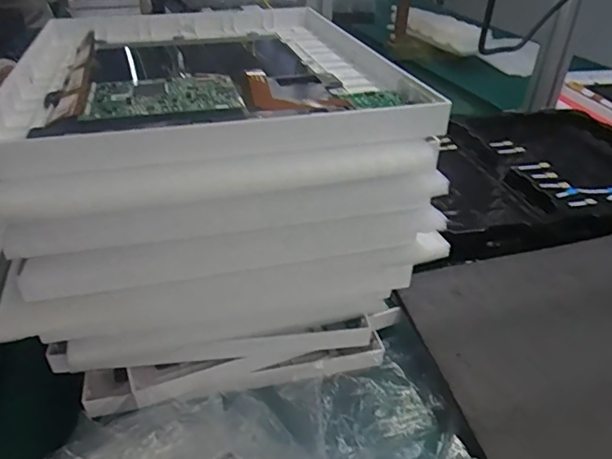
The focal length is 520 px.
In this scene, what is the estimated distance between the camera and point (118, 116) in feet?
0.964

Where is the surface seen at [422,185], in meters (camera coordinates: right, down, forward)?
(0.071, -0.027, 0.321)

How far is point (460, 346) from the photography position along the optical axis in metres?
0.434

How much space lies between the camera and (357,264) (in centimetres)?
34.8

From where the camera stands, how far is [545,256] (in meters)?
0.505

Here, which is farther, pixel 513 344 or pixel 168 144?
pixel 513 344

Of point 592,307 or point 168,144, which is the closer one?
point 168,144

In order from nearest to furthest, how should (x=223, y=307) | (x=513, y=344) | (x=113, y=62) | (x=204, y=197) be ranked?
(x=204, y=197)
(x=223, y=307)
(x=513, y=344)
(x=113, y=62)

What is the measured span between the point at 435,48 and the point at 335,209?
1.034 meters

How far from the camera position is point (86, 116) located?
28.6cm

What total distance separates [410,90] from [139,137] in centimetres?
17.2

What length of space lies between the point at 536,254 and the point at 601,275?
0.057 m

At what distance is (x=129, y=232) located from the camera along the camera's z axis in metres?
0.294

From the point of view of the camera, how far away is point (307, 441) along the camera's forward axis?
0.402 meters

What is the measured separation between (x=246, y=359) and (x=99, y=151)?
22.8cm

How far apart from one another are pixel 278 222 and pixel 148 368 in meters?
0.191

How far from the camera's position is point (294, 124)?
26.9 cm

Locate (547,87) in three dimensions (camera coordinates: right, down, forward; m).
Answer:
(0.418, -0.245, 0.912)

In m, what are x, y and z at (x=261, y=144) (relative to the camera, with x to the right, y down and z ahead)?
(-0.023, -0.045, 0.273)

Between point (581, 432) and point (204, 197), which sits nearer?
point (204, 197)

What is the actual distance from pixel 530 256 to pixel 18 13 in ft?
5.781

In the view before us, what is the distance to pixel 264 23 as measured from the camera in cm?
52.1

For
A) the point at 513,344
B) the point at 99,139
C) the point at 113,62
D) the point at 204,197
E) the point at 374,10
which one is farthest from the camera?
the point at 374,10
